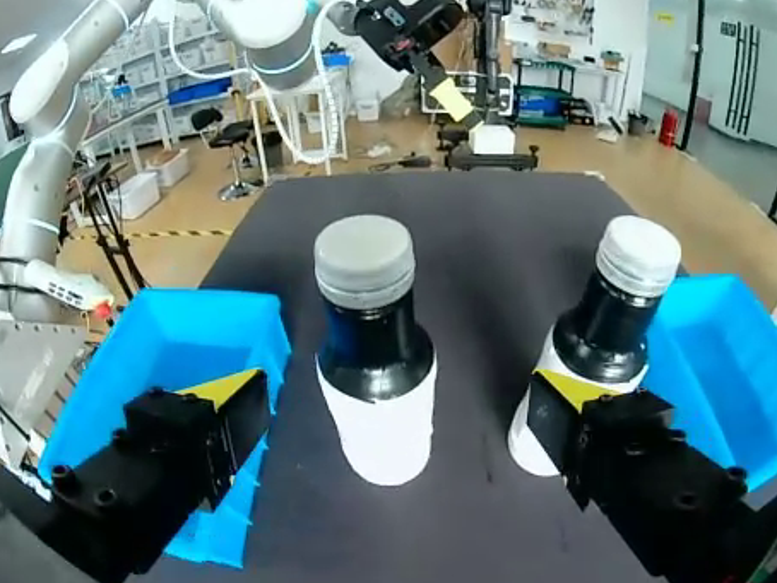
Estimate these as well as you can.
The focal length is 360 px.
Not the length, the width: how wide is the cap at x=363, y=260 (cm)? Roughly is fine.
I'd put it at 4 cm.
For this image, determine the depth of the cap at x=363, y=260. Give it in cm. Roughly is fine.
13 cm from the camera.
